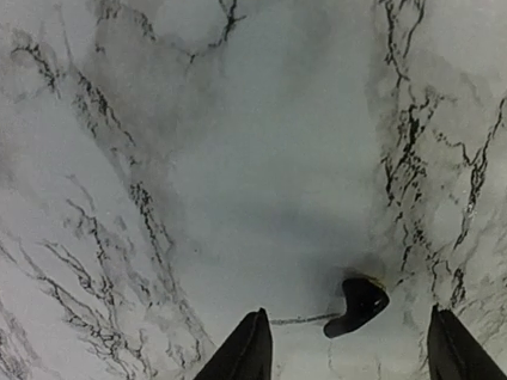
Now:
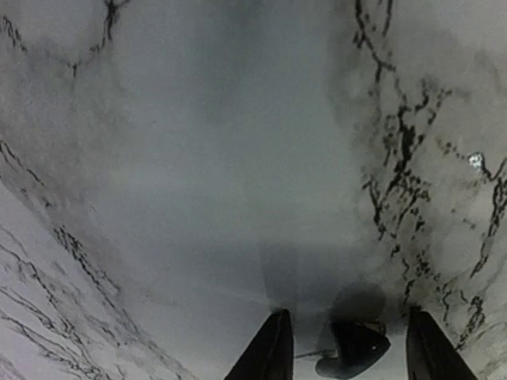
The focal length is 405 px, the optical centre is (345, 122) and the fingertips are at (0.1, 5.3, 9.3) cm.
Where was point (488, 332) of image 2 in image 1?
[468, 309]
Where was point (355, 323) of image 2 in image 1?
[363, 280]
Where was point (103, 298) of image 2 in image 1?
[154, 253]
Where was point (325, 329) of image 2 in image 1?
[339, 288]
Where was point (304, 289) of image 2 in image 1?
[326, 246]
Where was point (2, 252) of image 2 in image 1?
[68, 207]
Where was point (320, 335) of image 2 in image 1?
[334, 294]
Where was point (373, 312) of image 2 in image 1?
[377, 273]
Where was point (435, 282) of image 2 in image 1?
[427, 250]
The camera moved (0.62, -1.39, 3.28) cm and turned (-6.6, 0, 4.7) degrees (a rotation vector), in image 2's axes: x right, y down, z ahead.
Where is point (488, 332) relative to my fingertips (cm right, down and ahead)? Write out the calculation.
In image 1: (468, 309)
Lens distortion: too large to triangulate
Estimated depth ≈ 10.2 cm
Right of the camera ≈ 4.2 cm
Down from the camera ≈ 6.1 cm
Offset = (right, down, depth) - fingertips = (4.2, 6.1, 10.2) - (0.1, 5.3, 9.3) = (4.1, 0.8, 0.9) cm
Between the fingers? maybe
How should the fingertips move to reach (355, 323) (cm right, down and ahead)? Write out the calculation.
In image 1: (363, 280)
Lens distortion: large, but it mostly cancels out here
Without the rotation = (363, 280) rotated by (6.6, 0, -4.7) degrees = (373, 226)
Disparity in y = 226 - 323 = -97 px
Pixels from centre = 226 - 122 = 104 px
Depth = (focal length × move down - pixels from centre × move ahead) / disparity = (405 × (-1.39) - 104 × 3.28) / (-97) = (-562.95 - 341.12) / (-97) = -904.07 / (-97) = 9.3 cm
Right of the camera ≈ 0.3 cm
Down from the camera ≈ 5.1 cm
Offset = (right, down, depth) - fingertips = (0.3, 5.1, 9.3) - (0.1, 5.3, 9.3) = (0.2, -0.2, 0.0) cm
Between the fingers? yes
